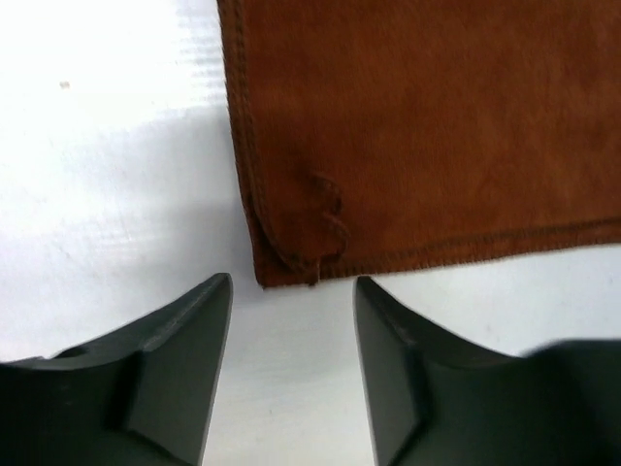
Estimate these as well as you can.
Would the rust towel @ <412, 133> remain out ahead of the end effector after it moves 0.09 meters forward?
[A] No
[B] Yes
A
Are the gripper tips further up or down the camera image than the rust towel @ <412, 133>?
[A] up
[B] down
B
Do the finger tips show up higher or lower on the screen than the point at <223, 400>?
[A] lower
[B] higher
B
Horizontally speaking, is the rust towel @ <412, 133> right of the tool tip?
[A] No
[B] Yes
B
